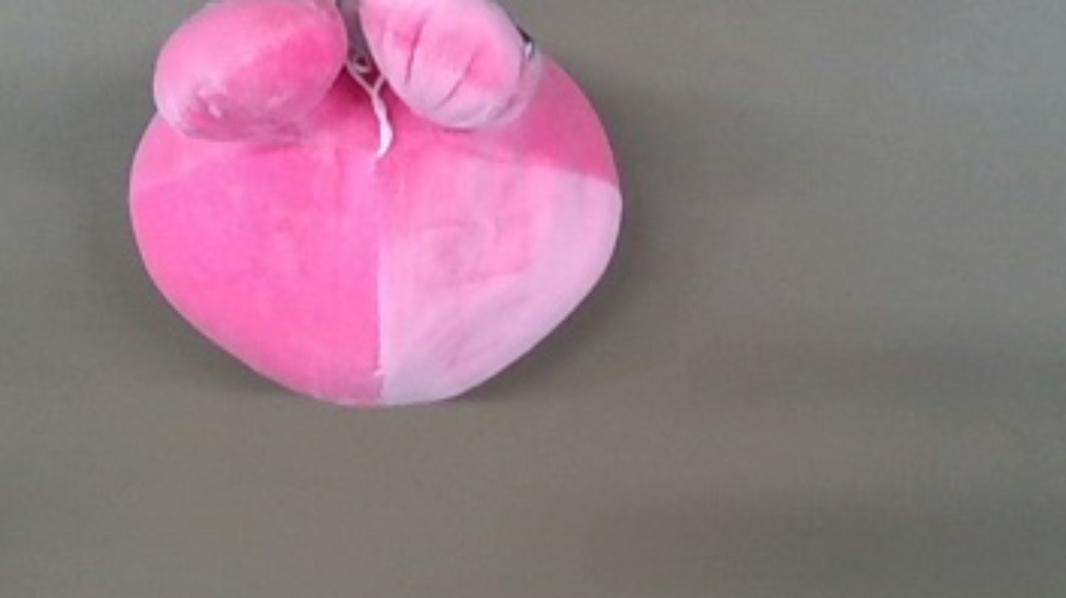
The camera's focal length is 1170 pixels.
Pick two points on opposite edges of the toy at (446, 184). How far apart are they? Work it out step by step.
Real size ≈ 17.9 cm
Edge pixels: (134, 218), (615, 167)
Size in pixels = √((615 − 134)² + (218 − 167)²) = 484 px
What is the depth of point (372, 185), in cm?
36.7
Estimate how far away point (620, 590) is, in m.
0.56
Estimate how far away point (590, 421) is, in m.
0.54
